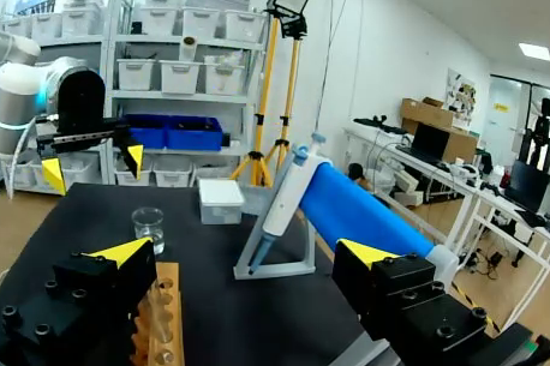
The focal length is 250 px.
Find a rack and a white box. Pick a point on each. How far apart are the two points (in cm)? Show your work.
Rack: at (159, 347), depth: about 20.7 cm
White box: at (220, 199), depth: about 61.1 cm
Gap in the image plane: about 10.7 cm
Depth gap = 61.1 - 20.7 = 40.4 cm
Total distance = sqrt(gap in the image plane^2 + depth gap^2) = sqrt(10.7^2 + 40.4^2) = 41.8 cm
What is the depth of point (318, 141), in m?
0.301
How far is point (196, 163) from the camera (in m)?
2.270
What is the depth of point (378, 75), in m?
2.688
